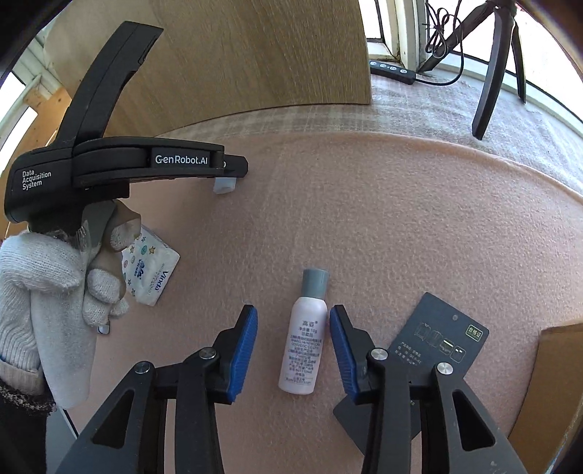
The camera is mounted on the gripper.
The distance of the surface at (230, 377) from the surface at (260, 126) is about 23.0 cm.
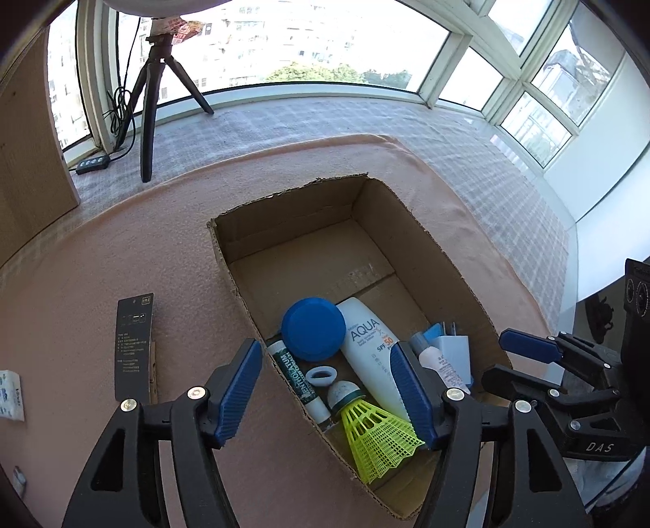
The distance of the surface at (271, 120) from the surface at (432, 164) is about 31.5 cm.
